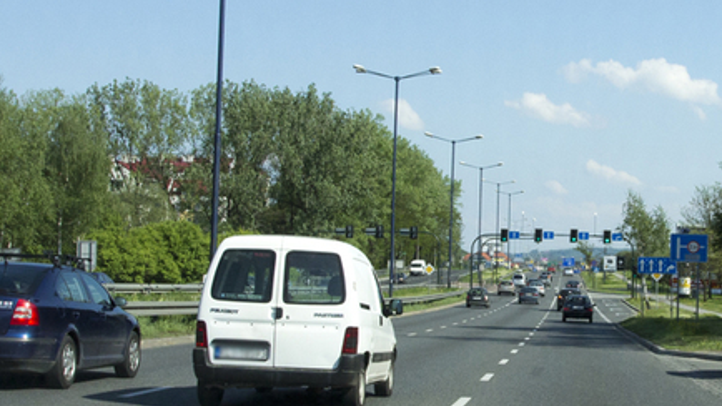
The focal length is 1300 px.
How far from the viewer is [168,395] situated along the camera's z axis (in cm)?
1572

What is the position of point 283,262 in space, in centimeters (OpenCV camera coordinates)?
(-79, 62, 1364)

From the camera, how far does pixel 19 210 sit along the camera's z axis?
7457 centimetres

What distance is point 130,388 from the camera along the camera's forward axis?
16.7m

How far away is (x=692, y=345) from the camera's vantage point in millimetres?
32405

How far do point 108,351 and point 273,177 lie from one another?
61734 mm

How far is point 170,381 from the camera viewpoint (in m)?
18.0

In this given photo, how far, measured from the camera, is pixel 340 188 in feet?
252

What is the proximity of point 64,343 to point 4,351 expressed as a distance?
90 cm

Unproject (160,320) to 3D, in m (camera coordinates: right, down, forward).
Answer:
(-5.06, 3.00, 33.81)

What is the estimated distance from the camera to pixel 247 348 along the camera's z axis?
13317 mm

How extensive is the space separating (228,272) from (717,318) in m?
38.5

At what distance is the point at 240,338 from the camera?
13.3m

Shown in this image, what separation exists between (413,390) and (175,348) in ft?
36.8

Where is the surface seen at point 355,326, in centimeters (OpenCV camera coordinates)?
(-5, 128, 1342)

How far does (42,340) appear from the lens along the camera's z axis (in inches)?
612
